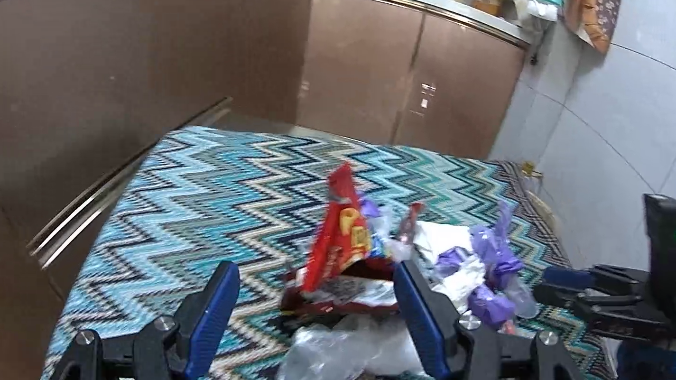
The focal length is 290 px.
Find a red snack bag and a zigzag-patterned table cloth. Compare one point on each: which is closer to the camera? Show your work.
Red snack bag: at (344, 242), depth ≈ 18.3 cm
Zigzag-patterned table cloth: at (209, 197), depth ≈ 30.4 cm
Depths: 18.3 < 30.4
Closer: red snack bag
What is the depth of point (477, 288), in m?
0.199
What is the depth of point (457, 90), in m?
1.034
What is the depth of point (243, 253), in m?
0.254
